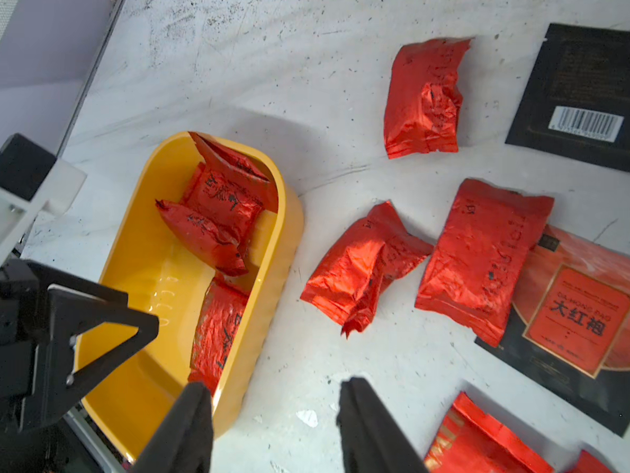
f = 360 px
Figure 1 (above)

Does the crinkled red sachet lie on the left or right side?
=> right
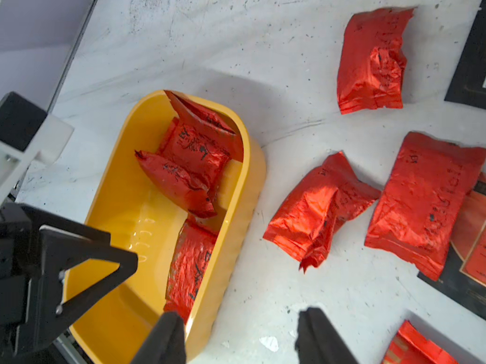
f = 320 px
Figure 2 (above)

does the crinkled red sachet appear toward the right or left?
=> right
